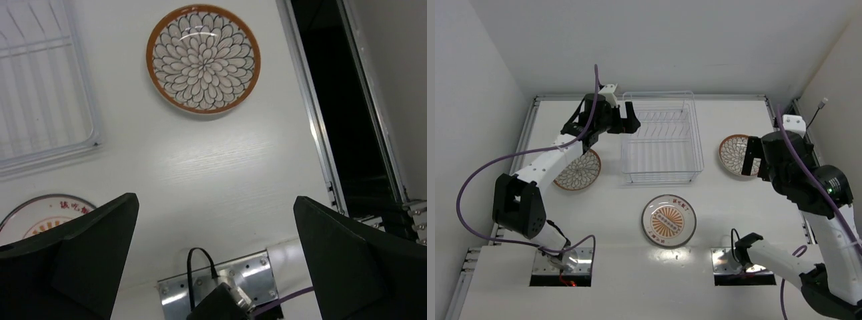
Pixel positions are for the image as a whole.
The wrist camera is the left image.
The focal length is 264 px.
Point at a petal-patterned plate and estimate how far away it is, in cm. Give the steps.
Position in the image: (203, 59)
Opposite edges: (162, 18), (244, 99)
Span in the image = √((244 - 162)² + (99 - 18)²) = 115 px
Actual span ≈ 20.5 cm
Depth = focal length · actual span / span in the image = 264 · 20.5 / 115 = 47.1 cm
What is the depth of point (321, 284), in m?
0.111
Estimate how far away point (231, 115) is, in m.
0.493
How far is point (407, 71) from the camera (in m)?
0.525
